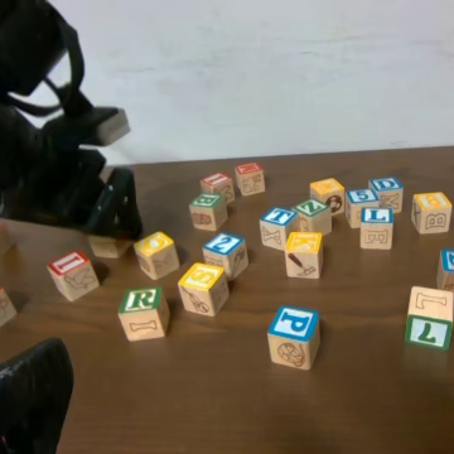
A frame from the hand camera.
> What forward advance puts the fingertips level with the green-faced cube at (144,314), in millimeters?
Roughly 186mm.
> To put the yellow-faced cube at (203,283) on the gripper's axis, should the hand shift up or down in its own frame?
You'd move down.
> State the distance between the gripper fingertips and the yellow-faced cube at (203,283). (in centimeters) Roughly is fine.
Around 24cm to the yellow-faced cube at (203,283).
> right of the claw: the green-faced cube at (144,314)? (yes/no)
no
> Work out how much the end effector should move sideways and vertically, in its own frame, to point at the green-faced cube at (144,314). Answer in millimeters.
It's 101mm left and 122mm down in the gripper's frame.
